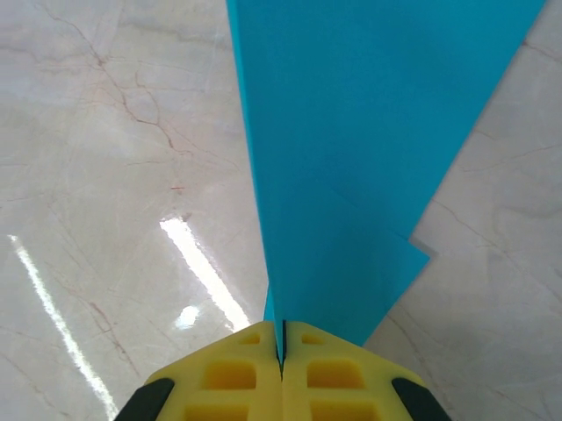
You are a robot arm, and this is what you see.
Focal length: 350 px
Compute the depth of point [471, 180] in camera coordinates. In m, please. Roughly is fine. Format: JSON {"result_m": 0.10}
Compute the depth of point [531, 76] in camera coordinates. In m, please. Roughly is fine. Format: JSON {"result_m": 0.10}
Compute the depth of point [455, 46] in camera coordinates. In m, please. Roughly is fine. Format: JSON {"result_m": 0.10}
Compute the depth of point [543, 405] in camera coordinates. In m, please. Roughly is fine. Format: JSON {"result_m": 0.09}
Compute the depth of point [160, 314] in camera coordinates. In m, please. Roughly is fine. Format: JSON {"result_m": 0.12}
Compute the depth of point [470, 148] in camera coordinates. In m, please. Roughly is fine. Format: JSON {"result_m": 0.10}
